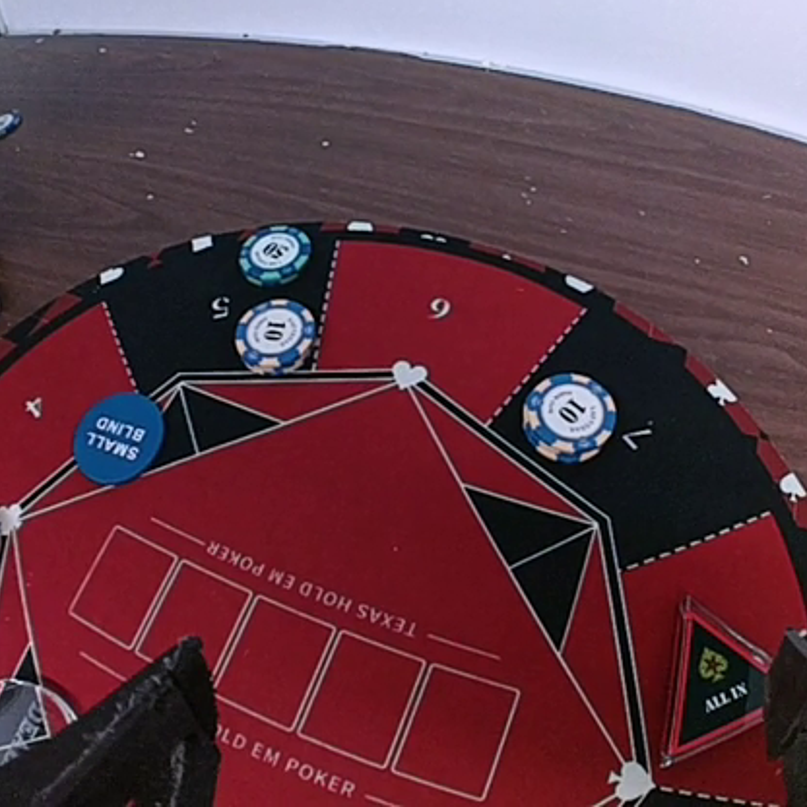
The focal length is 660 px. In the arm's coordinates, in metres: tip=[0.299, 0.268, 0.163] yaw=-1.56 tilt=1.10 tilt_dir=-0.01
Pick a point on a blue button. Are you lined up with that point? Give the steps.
Blue button: pixel (117, 443)
Spot straight below the gripper: (478, 747)
Offset right in the image ≈ -0.168 m
Offset up in the image ≈ 0.118 m
Image right, in the arm's axes = (cos(yaw), sin(yaw)) = (cos(-1.56), sin(-1.56)) = (0.011, -1.000)
Image up, in the arm's axes = (-sin(yaw), cos(yaw)) = (1.000, 0.011)
Move = offset right × image right + offset up × image up = -0.168 × (0.011, -1.000) + 0.118 × (1.000, 0.011) = (0.116, 0.169) m
New position = tip + move = (0.299, 0.268) + (0.116, 0.169) = (0.415, 0.437) m
Length of the move = √(0.116² + 0.169²) = 0.205 m
Lined up (within 0.02 m)? 0.205 ≥ 0.02, so no
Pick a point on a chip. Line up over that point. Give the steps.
Chip: pixel (276, 332)
Spot straight below the gripper: (478, 747)
Offset right in the image ≈ -0.098 m
Offset up in the image ≈ 0.181 m
Image right, in the arm's axes = (cos(yaw), sin(yaw)) = (cos(-1.56), sin(-1.56)) = (0.011, -1.000)
Image up, in the arm's axes = (-sin(yaw), cos(yaw)) = (1.000, 0.011)
Move = offset right × image right + offset up × image up = -0.098 × (0.011, -1.000) + 0.181 × (1.000, 0.011) = (0.180, 0.100) m
New position = tip + move = (0.299, 0.268) + (0.180, 0.100) = (0.479, 0.368) m
Length of the move = √(0.180² + 0.100²) = 0.206 m
Lined up already (within 0.02 m)? 0.206 ≥ 0.02, so no
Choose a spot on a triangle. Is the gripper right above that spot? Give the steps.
Triangle: pixel (522, 530)
Spot straight below the gripper: (478, 747)
Offset right in the image ≈ 0.018 m
Offset up in the image ≈ 0.090 m
Image right, in the arm's axes = (cos(yaw), sin(yaw)) = (cos(-1.56), sin(-1.56)) = (0.011, -1.000)
Image up, in the arm's axes = (-sin(yaw), cos(yaw)) = (1.000, 0.011)
Move = offset right × image right + offset up × image up = 0.018 × (0.011, -1.000) + 0.090 × (1.000, 0.011) = (0.090, -0.017) m
New position = tip + move = (0.299, 0.268) + (0.090, -0.017) = (0.389, 0.251) m
Length of the move = √(0.090² + (-0.017)²) = 0.092 m
Lined up (within 0.02 m)? 0.092 ≥ 0.02, so no
